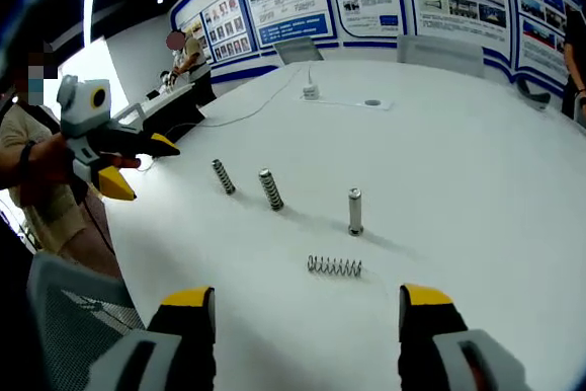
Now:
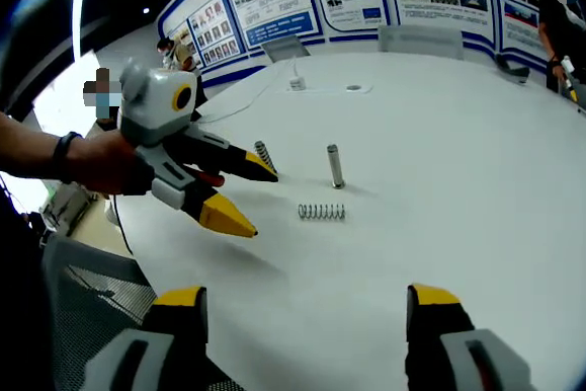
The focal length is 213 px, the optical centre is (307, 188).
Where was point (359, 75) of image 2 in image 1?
[377, 88]
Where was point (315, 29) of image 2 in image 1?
[329, 33]
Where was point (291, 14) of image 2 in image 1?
[307, 15]
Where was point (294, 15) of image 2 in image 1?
[309, 16]
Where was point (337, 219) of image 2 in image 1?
[352, 273]
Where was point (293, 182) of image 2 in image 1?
[302, 218]
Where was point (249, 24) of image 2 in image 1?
[263, 22]
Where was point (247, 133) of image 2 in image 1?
[253, 146]
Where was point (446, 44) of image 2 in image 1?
[466, 59]
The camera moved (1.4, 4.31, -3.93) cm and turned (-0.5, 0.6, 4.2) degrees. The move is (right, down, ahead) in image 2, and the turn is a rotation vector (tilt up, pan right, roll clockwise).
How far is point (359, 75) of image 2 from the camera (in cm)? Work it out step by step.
Same point in image 1: (377, 88)
Lens distortion: too large to triangulate
Depth by eye ≈ 59.1 cm
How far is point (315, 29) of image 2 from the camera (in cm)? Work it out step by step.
Same point in image 1: (329, 33)
Lens distortion: too large to triangulate
Depth by eye ≈ 187.7 cm
